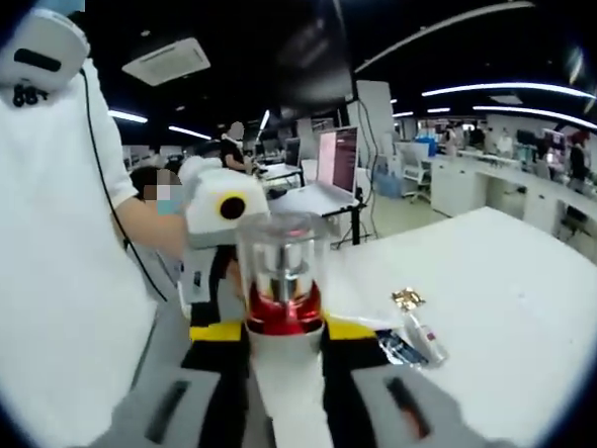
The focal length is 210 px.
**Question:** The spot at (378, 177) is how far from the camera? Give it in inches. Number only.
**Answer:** 140.2

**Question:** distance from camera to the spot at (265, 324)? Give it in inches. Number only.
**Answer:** 3.3

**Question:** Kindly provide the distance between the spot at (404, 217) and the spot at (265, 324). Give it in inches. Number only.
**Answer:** 113.7

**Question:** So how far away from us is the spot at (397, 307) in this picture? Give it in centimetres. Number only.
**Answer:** 39.1

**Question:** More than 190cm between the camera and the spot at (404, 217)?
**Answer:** yes

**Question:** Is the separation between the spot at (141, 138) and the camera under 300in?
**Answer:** yes

